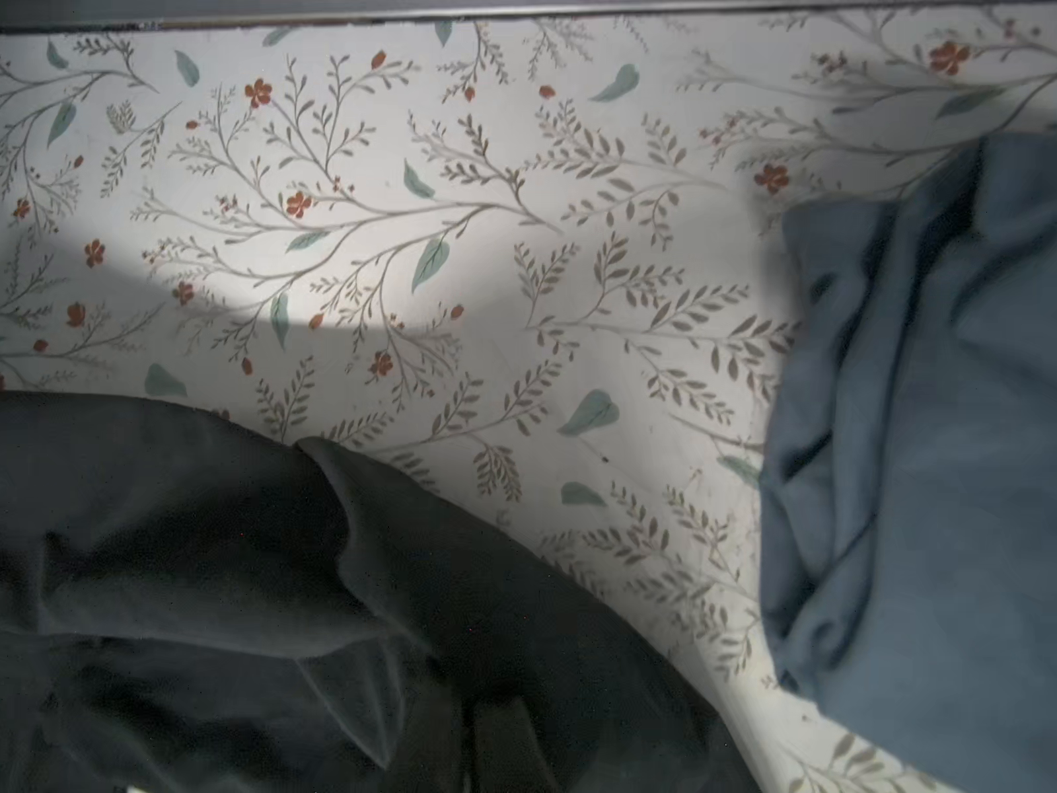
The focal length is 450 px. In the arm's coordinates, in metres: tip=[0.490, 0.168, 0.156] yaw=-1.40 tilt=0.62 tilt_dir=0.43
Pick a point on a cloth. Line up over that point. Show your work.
Cloth: pixel (944, 505)
Going straight down, the gripper lands at: (513, 525)
Error right in the image ≈ 0.150 m
Error up in the image ≈ 0.019 m
Image right, in the arm's axes = (cos(yaw), sin(yaw)) = (cos(-1.40), sin(-1.40)) = (0.170, -0.985)
Image up, in the arm's axes = (-sin(yaw), cos(yaw)) = (0.985, 0.170)
Move = error right × image right + error up × image up = 0.150 × (0.170, -0.985) + 0.019 × (0.985, 0.170) = (0.044, -0.145) m
Target = tip + move = (0.490, 0.168) + (0.044, -0.145) = (0.534, 0.023) m
Length of the move = √(0.044² + (-0.145)²) = 0.152 m
Lined up before moving (within 0.02 m)? 0.152 ≥ 0.02, so no
